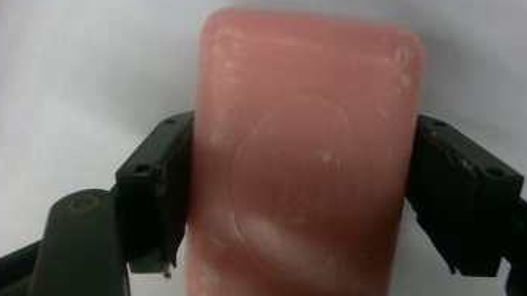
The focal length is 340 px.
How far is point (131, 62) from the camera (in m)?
0.10
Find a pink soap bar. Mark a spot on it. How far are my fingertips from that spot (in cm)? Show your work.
Where the fingertips would meet: at (292, 141), depth ≈ 11.2 cm
Pink soap bar: at (310, 77), depth ≈ 6.5 cm
Forward = object depth − fingertip depth = 6.5 − 11.2 = -4.7 cm
Right of the fingertips ≈ 0.0 cm
Down from the fingertips ≈ -1.5 cm
Distance = √(forward² + right² + down²) = √((-4.7)² + 0.0² + (-1.5)²) = 4.9 cm
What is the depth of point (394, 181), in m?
0.07
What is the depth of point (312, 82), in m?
0.07
